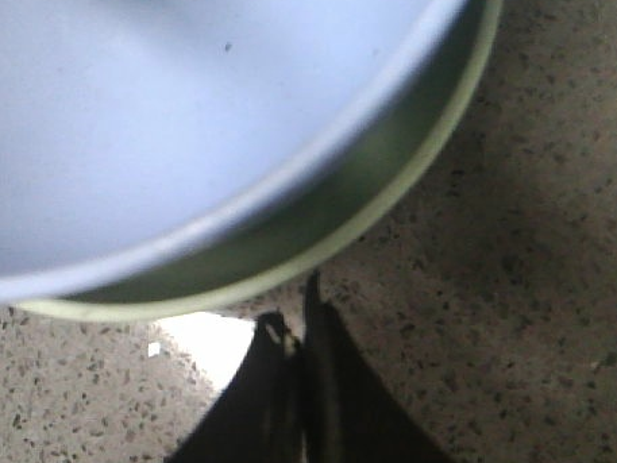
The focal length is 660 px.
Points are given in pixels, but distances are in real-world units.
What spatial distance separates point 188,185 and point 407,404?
0.251ft

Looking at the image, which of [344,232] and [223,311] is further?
[223,311]

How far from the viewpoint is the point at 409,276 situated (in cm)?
16.4

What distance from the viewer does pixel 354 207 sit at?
0.367 feet

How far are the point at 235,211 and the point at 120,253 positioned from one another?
0.017 meters

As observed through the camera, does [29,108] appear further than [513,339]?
No

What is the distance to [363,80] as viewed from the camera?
0.387ft

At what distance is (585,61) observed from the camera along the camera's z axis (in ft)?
0.547

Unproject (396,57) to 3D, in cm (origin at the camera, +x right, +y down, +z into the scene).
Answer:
(1.3, -2.5, 9.4)

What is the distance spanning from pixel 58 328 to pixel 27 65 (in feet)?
0.227

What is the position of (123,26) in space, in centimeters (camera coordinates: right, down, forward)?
(-4.1, -4.5, 14.2)

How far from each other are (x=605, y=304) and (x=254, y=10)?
10.4 centimetres

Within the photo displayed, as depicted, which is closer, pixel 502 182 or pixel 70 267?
pixel 70 267

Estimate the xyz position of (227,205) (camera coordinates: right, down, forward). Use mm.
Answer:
(-11, -4, 91)

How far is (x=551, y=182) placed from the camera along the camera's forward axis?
0.536 ft

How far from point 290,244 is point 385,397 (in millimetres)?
36

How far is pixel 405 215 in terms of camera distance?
166 millimetres

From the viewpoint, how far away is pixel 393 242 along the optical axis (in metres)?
0.166

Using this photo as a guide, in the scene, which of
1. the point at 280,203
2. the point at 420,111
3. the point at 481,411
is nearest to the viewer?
the point at 280,203

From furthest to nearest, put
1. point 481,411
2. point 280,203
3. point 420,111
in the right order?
point 481,411 > point 420,111 > point 280,203

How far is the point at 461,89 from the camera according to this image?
116 mm

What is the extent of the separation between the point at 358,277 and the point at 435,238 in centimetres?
2.1

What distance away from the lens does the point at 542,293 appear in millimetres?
160
